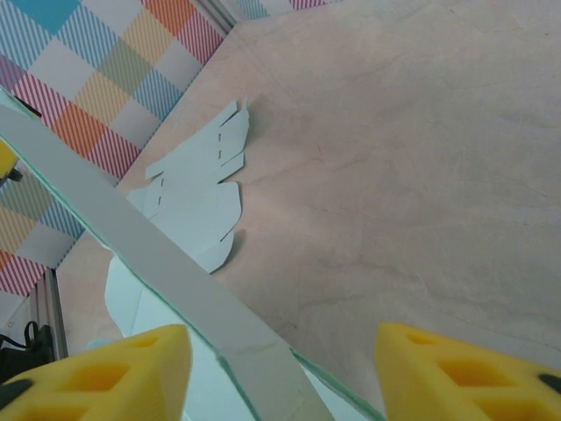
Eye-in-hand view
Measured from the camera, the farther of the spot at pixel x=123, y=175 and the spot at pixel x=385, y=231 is the spot at pixel x=123, y=175.
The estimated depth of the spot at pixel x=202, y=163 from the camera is 56.2cm.
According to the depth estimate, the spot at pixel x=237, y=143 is 52.3cm from the camera.
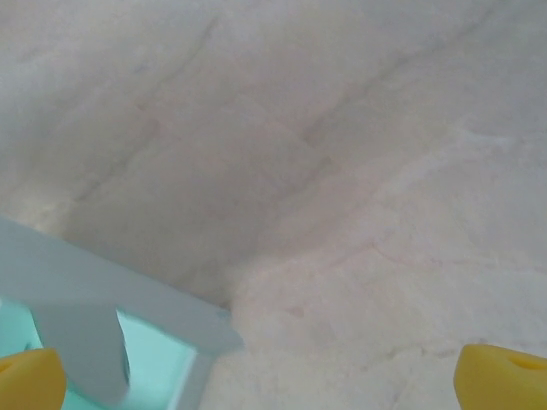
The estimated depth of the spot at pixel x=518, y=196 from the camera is 24.5cm.
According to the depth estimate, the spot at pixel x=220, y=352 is 26.2cm from the camera.
